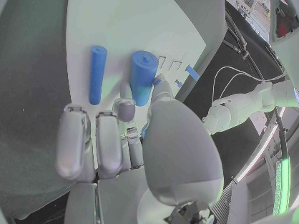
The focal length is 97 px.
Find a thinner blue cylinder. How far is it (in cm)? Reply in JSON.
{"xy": [97, 73], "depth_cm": 7.6}
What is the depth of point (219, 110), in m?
0.329
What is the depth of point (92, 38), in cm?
6.5
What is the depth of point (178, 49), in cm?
17.3
